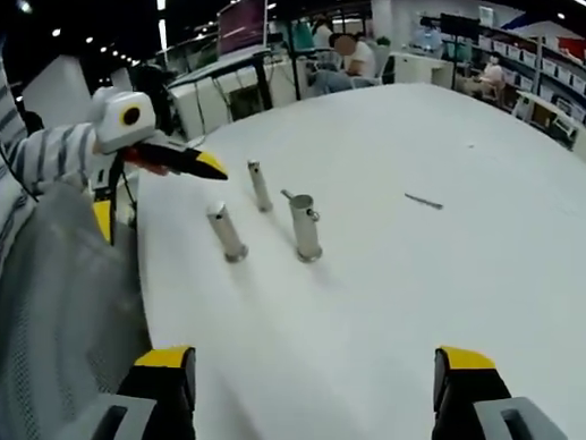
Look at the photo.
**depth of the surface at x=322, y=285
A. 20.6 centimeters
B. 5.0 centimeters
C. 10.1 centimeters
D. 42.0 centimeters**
A

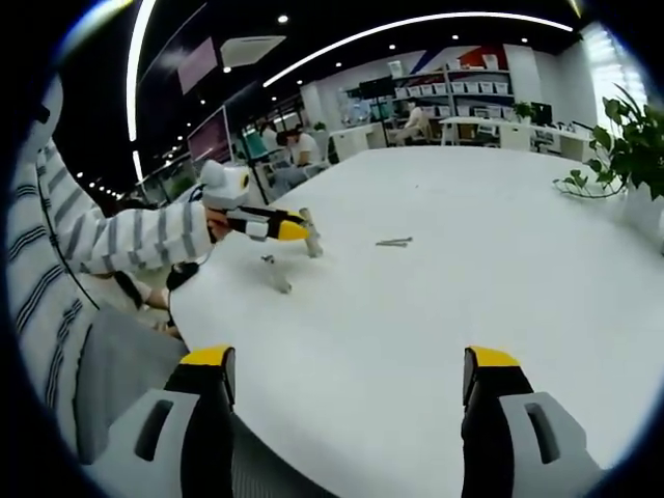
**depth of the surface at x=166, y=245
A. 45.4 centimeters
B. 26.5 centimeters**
B

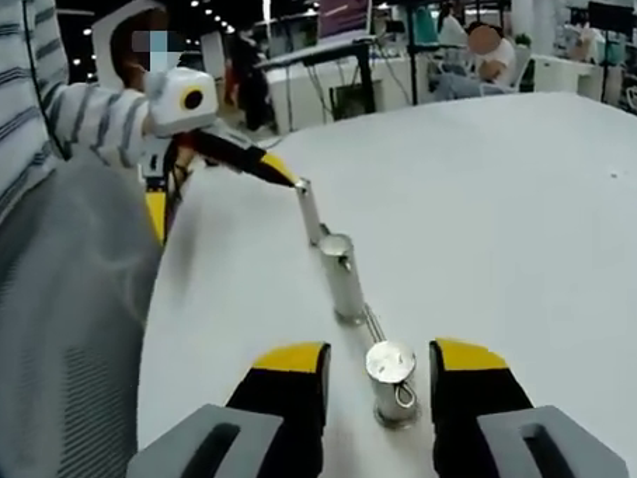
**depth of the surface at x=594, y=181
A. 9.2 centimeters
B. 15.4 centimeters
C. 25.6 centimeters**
C

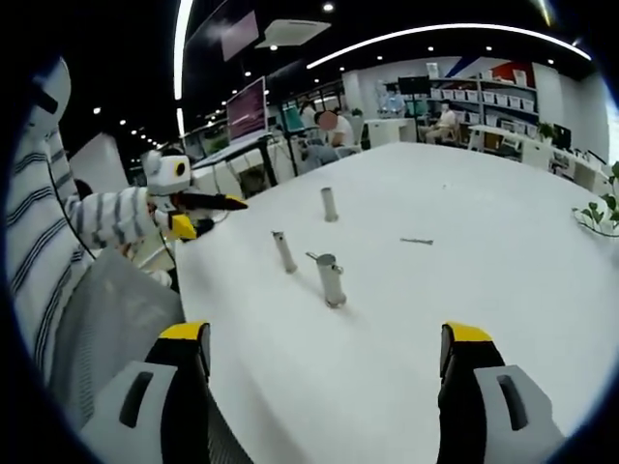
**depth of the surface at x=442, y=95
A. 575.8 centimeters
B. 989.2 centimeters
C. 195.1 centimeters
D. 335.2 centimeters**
D

